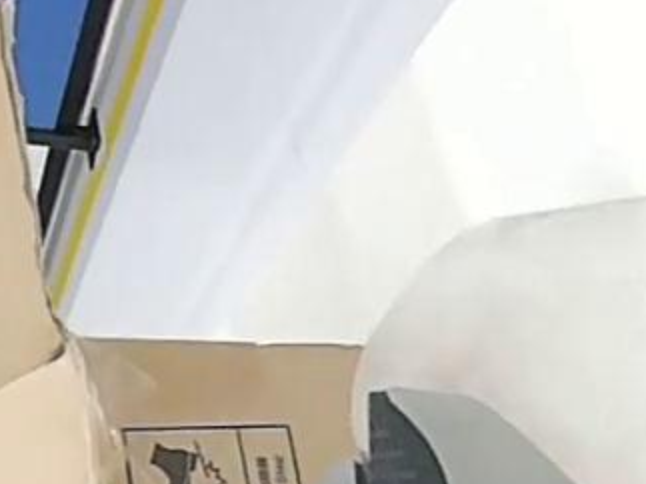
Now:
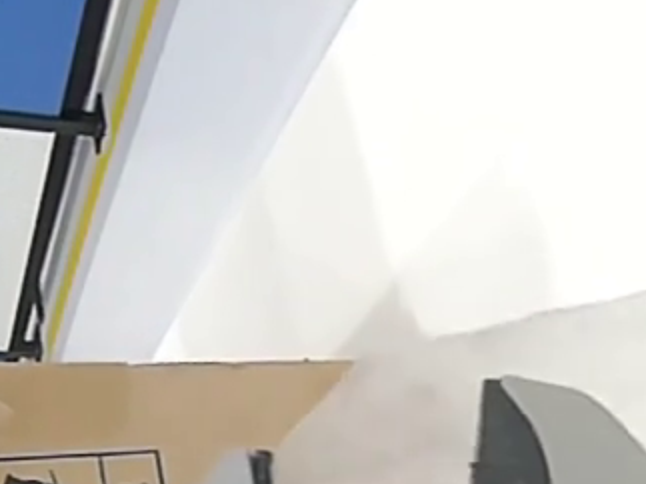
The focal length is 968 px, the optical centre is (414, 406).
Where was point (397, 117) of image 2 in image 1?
[481, 118]
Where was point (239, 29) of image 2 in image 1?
[240, 44]
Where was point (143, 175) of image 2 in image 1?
[138, 187]
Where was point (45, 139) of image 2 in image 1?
[38, 151]
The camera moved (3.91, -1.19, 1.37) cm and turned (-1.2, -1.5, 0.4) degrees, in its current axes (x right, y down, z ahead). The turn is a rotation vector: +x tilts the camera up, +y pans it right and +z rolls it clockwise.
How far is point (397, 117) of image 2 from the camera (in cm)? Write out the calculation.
Same point in image 1: (481, 118)
Lens distortion: small
Without the rotation = (481, 118) rotated by (1.2, 1.5, -0.4) degrees = (505, 95)
Parallax in x = 505 - 397 = 108 px
Pixels from centre = 505 - 414 = 91 px
Depth = (focal length * move right - pixels from centre * move ahead) / parallax = (968 * 3.91 - 91 * 1.37) / 108 = (3784.88 - 124.67) / 108 = 3660.21 / 108 = 33.9 cm
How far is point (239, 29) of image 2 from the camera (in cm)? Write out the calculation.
Same point in image 1: (240, 44)
Lens distortion: too large to triangulate
Depth: about 163.3 cm
